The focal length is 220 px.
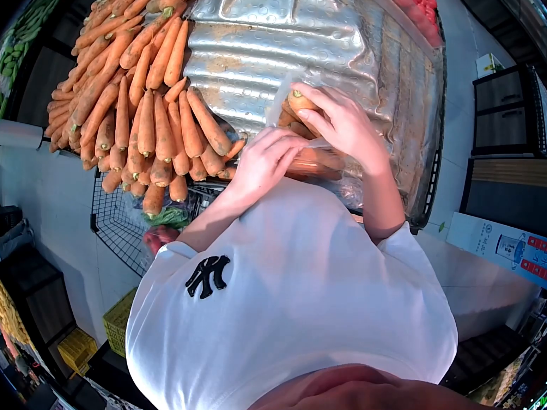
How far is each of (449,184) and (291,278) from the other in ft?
7.123

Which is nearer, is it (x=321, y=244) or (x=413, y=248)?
(x=321, y=244)

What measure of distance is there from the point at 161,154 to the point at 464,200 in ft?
7.990

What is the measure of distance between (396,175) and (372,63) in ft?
1.109

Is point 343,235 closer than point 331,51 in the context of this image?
Yes

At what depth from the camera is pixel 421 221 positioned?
62.9 cm

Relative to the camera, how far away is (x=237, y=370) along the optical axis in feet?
0.477

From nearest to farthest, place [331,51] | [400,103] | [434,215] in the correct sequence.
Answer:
[331,51]
[400,103]
[434,215]

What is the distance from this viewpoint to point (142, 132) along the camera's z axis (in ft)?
1.340

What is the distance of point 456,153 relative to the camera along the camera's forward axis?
1546mm

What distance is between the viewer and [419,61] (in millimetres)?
526

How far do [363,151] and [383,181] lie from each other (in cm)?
6.5

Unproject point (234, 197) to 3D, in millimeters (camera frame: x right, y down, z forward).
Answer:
(-63, -12, 343)

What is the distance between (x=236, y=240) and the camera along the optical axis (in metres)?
0.278

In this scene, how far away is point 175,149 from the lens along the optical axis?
0.471 m

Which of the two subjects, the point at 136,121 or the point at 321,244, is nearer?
the point at 321,244

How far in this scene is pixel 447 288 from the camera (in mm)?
1853

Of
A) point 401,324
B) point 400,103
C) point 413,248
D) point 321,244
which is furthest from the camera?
point 400,103

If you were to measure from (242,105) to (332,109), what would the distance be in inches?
12.46

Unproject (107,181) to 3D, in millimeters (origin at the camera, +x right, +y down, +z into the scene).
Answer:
(-436, -59, 441)

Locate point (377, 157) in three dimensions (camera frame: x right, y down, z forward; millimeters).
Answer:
(156, -72, 295)

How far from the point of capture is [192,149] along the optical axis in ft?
1.606

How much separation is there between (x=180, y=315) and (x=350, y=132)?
12.26 inches
